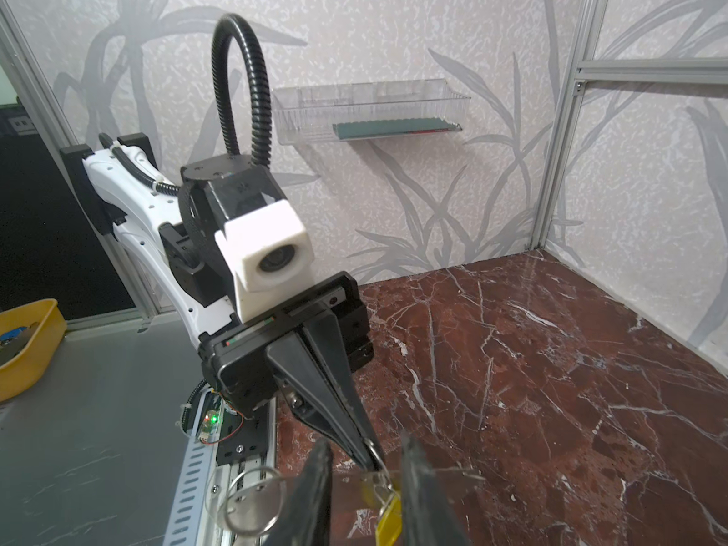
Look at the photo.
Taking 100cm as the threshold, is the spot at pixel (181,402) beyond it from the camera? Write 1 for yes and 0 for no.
0
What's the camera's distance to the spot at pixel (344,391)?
Approx. 16.2cm
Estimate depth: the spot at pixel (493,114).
Approx. 70.2cm
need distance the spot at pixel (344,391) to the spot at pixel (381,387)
Approx. 37.8cm
